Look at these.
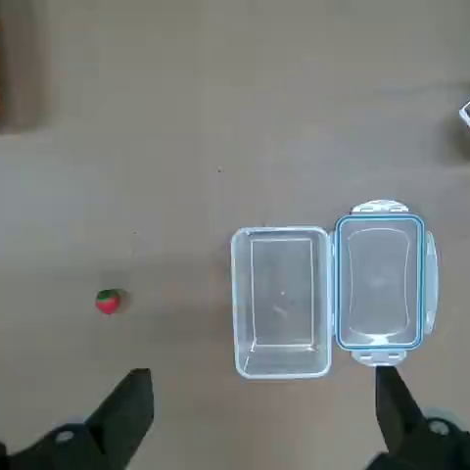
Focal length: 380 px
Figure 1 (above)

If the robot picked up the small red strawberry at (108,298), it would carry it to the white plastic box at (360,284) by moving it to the right in the frame.
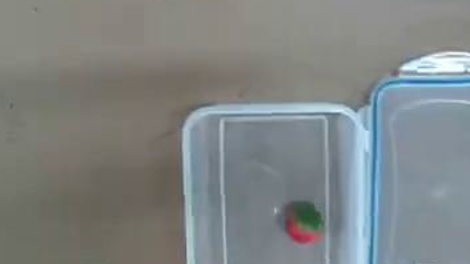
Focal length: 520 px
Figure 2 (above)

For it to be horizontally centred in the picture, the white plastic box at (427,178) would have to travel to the left.
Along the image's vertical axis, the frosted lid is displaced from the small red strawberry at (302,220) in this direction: up.
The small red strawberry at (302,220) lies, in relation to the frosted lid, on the left side of it in the image.
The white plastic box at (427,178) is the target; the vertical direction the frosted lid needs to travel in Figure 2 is down.
